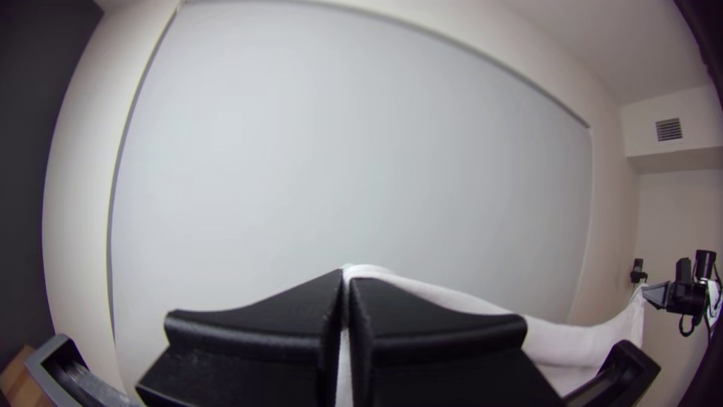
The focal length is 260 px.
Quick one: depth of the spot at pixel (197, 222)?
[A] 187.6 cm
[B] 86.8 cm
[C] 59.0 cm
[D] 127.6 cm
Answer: C
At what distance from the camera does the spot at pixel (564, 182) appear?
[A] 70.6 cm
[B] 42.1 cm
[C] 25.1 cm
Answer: A
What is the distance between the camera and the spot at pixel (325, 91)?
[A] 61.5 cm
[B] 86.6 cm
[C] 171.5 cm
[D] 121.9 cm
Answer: A
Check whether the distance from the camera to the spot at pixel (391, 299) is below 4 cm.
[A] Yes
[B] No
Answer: B
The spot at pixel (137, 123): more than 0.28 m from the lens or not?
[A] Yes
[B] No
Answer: A
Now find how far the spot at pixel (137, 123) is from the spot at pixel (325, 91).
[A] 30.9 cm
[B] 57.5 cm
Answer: B
